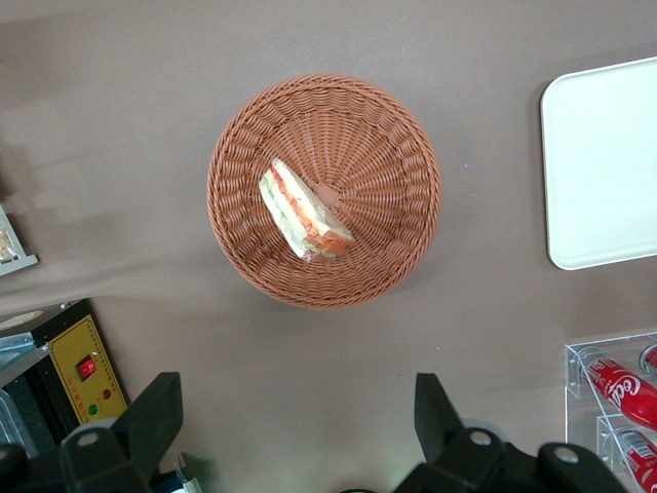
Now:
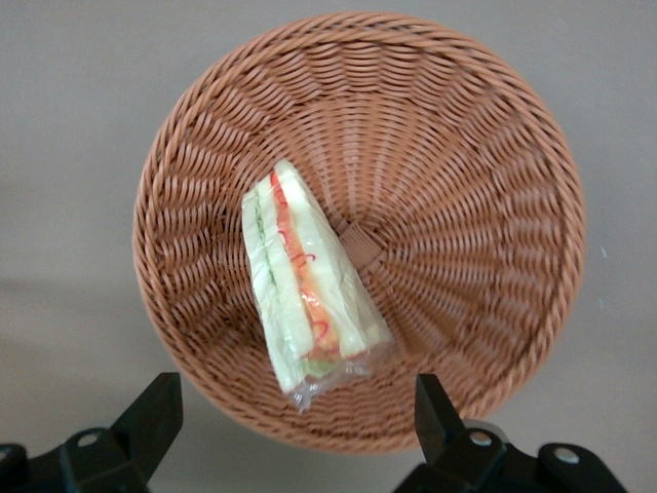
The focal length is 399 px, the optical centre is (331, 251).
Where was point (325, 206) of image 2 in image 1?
[303, 177]
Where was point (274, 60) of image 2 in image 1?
[258, 110]
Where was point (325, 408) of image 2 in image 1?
[331, 288]
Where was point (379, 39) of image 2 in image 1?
[306, 88]
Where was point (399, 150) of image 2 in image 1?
[334, 138]
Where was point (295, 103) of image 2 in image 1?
[274, 127]
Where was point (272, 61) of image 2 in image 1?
[258, 111]
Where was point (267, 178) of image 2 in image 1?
[269, 169]
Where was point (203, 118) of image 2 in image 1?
[231, 147]
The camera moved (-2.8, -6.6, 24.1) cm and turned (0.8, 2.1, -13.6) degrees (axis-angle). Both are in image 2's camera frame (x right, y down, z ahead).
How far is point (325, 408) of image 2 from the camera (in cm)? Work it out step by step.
In image 1: (331, 288)
Lens distortion: small
Without the rotation = (331, 288) rotated by (-0.8, -2.1, 13.6) degrees = (307, 291)
Shift in y = 291 - 408 = -117 px
Pixels from centre = 291 - 251 = 40 px
Depth = (focal length * move down - pixels from centre * move ahead) / shift = (399 * (-6.6) - 40 * 24.1) / (-117) = (-2633.4 - 964) / (-117) = -3597.4 / (-117) = 30.7 cm
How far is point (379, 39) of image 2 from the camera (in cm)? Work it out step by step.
In image 1: (306, 88)
Lens distortion: small
Without the rotation = (306, 88) rotated by (-0.8, -2.1, 13.6) degrees = (330, 91)
Shift in y = 91 - 39 = 52 px
Pixels from centre = 91 - 251 = -160 px
Depth = (focal length * move down - pixels from centre * move ahead) / shift = (399 * (-6.6) - (-160) * 24.1) / 52 = (-2633.4 - (-3856)) / 52 = 1222.6 / 52 = 23.5 cm
